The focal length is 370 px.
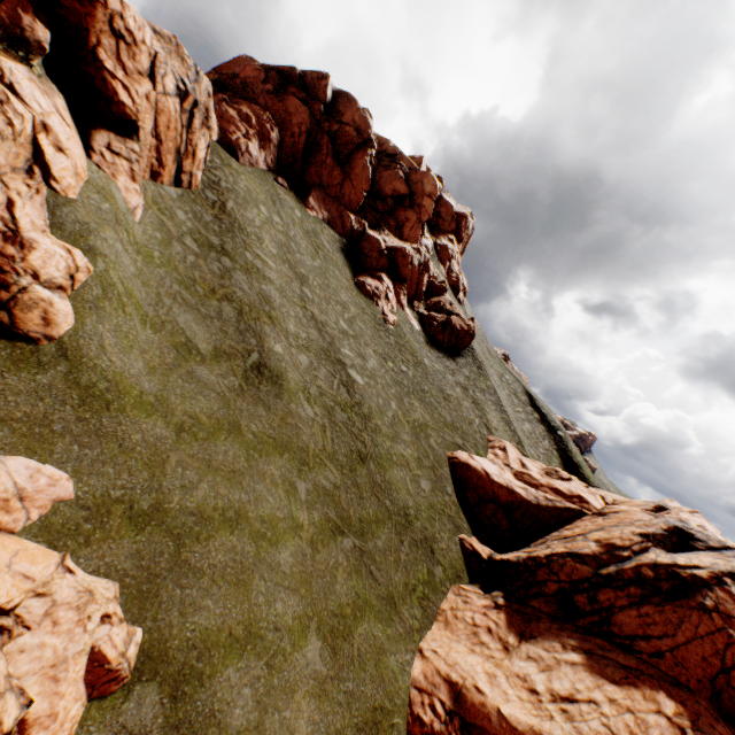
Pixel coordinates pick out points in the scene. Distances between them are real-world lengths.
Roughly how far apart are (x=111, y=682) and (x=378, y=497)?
1347 centimetres

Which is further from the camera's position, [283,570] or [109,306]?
[283,570]

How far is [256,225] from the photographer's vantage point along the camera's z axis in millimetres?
24750

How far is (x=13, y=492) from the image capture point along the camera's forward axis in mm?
8234

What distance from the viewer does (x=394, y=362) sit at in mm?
32438

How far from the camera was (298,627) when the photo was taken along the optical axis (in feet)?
42.2

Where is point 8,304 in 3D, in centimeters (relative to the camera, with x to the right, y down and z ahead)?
(-910, -159, 932)

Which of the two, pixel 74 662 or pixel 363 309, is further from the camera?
pixel 363 309

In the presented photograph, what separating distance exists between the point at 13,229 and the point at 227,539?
1106 cm

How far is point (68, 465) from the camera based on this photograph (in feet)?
31.5

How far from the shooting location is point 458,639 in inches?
663

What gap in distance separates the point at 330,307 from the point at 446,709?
23.4m

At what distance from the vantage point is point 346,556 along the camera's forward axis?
1652cm

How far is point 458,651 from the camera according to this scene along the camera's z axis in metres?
16.1

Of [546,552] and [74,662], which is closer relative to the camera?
[74,662]

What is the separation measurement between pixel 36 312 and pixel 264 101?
108ft

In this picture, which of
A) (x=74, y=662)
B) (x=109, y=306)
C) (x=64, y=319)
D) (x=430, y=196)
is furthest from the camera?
(x=430, y=196)

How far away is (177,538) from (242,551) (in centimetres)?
240

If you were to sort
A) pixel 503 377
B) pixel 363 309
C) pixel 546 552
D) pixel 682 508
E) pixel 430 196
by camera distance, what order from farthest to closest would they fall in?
pixel 503 377 > pixel 430 196 > pixel 363 309 > pixel 682 508 > pixel 546 552

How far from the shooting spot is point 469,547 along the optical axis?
22.4 m

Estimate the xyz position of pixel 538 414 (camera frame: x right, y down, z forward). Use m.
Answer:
(29.19, 7.96, 62.91)

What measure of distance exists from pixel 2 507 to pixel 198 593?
17.6 ft

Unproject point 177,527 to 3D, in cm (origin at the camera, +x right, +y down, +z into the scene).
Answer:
(-577, 486, 1115)
